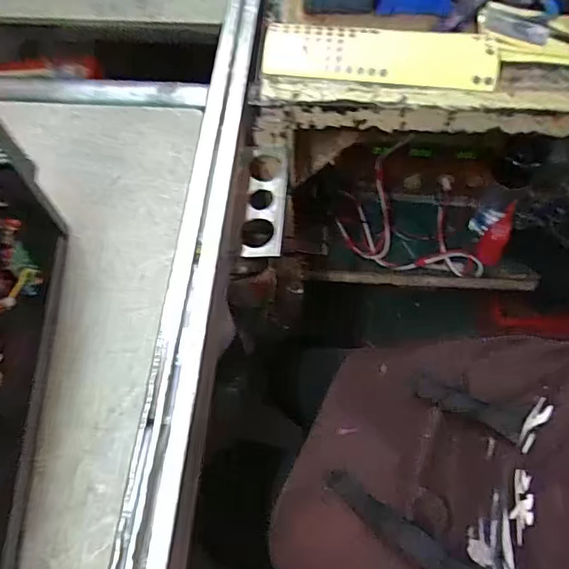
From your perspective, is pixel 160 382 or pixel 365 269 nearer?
pixel 160 382

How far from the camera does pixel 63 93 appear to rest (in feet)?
1.964

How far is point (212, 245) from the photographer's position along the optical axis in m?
0.487

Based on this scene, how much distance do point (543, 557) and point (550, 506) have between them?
26 mm

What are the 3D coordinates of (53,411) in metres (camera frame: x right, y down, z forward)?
(-0.192, 0.105, 0.416)

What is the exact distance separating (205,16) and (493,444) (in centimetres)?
60.1

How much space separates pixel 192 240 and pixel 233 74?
22.8cm

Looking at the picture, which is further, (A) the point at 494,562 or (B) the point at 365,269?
(B) the point at 365,269

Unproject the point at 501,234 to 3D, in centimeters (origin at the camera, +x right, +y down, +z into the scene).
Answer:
(38.3, -8.8, 86.3)

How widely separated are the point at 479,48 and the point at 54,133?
0.494m

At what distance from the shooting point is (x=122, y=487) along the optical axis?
39.0 centimetres

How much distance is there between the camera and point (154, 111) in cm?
55.9

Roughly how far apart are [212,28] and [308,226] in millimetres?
382

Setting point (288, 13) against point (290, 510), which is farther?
point (288, 13)

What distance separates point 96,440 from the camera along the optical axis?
40.5 cm

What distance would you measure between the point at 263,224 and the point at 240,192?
45 millimetres

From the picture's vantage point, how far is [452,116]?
0.541m

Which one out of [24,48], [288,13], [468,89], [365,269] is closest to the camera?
[468,89]

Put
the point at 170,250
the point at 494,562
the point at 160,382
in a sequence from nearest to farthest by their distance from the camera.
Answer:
the point at 494,562
the point at 160,382
the point at 170,250

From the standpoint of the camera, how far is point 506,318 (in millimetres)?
1058

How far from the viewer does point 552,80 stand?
55.8cm

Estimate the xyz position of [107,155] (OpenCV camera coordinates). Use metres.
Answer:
(-0.192, -0.140, 0.535)

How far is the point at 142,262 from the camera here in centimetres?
47.9
